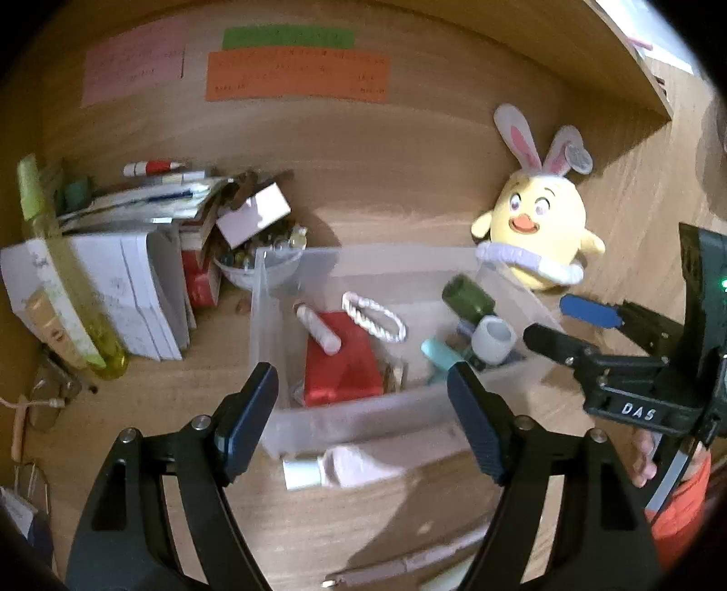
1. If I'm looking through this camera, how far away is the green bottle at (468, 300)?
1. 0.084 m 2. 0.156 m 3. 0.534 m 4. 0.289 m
4
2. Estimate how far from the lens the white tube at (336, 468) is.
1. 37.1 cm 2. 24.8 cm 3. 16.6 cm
3
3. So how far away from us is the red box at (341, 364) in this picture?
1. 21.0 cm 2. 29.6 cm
1
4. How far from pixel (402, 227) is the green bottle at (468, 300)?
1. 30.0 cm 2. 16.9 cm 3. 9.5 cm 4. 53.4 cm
2
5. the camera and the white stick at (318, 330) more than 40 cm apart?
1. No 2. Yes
1
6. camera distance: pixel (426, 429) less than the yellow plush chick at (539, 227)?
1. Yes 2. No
1
